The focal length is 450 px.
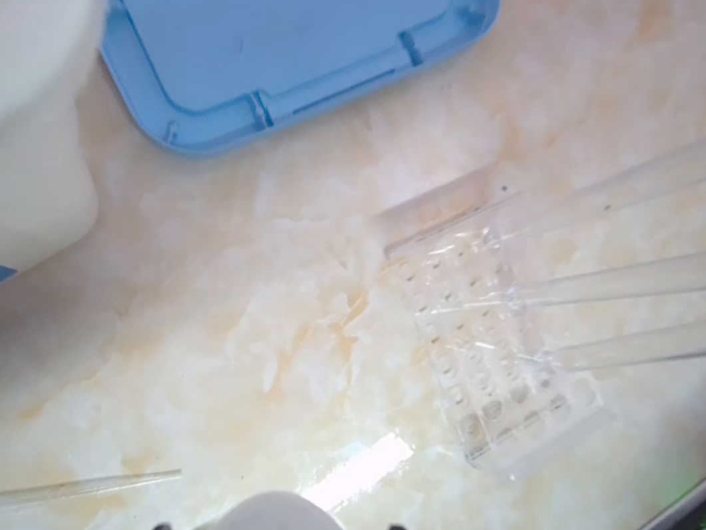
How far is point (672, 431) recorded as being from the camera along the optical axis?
33.9 cm

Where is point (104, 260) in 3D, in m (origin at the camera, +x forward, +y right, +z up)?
(0.219, -0.133, 0.003)

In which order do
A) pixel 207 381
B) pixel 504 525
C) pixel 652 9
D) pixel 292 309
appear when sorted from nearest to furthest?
pixel 207 381
pixel 292 309
pixel 504 525
pixel 652 9

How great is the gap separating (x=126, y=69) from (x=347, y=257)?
15.7 cm

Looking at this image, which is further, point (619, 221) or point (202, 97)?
point (619, 221)

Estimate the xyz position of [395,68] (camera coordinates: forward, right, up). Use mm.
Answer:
(291, 23, 112)

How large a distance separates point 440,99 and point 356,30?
6.7 centimetres

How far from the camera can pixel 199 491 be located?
0.726 ft

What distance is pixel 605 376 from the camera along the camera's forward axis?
1.067 feet

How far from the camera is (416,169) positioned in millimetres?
294

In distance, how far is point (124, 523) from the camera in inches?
8.09

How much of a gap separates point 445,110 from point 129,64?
0.634 feet

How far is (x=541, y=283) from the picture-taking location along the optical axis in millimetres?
316

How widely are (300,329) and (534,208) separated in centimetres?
17.6

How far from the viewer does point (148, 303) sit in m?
0.22

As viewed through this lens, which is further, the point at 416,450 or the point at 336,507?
the point at 416,450

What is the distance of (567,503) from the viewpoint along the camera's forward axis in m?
0.30
